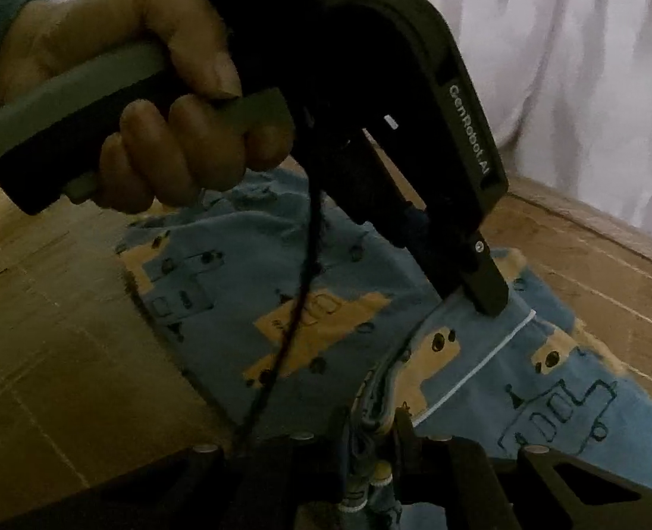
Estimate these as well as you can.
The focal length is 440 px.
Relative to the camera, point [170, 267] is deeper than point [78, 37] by 153 millimeters.
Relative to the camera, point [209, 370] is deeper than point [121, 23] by 91 millimeters.
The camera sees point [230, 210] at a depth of 316 millimeters.
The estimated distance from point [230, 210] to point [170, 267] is 65 millimeters.
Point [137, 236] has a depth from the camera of 303 millimeters.
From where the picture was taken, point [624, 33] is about 301 millimeters away.
